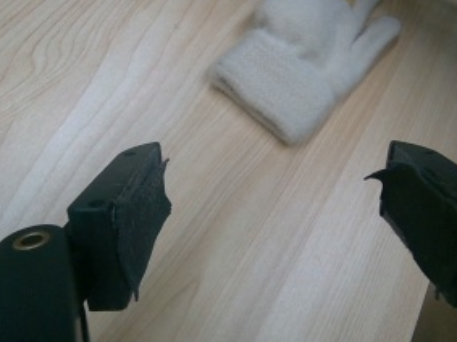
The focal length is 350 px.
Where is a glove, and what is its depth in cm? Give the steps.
Pixel: (299, 62)
Opposite edges: (262, 3), (358, 82)
Size in the image = sqrt((358 - 262)^2 + (82 - 3)^2) = 124 px
True size: about 9.1 cm
Depth = focal length * true size / size in the image = 350 * 9.1 / 124 = 25.7 cm
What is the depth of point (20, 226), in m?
0.172
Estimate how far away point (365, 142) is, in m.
0.248
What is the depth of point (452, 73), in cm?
30.2
